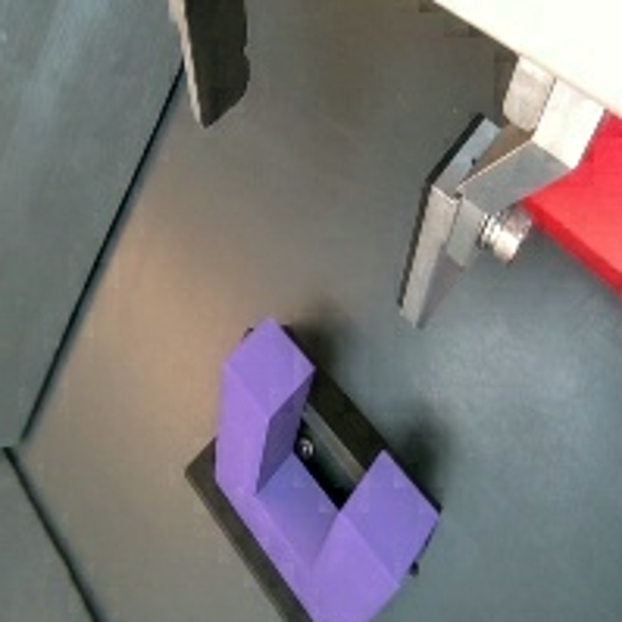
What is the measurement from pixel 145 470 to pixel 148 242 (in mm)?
125

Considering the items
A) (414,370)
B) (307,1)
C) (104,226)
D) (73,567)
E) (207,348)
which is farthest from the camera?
(73,567)

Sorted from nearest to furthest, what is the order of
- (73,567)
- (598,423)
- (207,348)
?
1. (598,423)
2. (207,348)
3. (73,567)

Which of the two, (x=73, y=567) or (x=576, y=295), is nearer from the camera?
(x=576, y=295)

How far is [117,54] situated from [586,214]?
288 millimetres

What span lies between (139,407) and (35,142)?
0.520ft

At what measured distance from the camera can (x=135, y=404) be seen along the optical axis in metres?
0.356

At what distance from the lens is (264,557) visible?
0.918 feet

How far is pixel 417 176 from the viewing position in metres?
0.276

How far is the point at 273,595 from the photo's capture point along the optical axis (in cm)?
27.1

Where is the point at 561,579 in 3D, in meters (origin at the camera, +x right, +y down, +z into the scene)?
(0.124, 0.100, 0.251)

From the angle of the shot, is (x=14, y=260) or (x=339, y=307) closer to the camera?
(x=339, y=307)

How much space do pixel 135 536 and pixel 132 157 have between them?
0.683 ft

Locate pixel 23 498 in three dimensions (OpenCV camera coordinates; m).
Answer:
(-0.238, 0.117, 0.393)

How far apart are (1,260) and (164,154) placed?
135mm

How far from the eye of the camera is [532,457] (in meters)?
0.255

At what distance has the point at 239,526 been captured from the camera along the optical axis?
28.5 cm

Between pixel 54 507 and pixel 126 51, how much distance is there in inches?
10.88

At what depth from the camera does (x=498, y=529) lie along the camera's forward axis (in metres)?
0.261

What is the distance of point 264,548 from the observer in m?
0.281

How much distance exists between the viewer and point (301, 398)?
232 mm

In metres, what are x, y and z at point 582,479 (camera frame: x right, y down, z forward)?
(0.133, 0.062, 0.246)

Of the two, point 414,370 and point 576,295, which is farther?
point 414,370
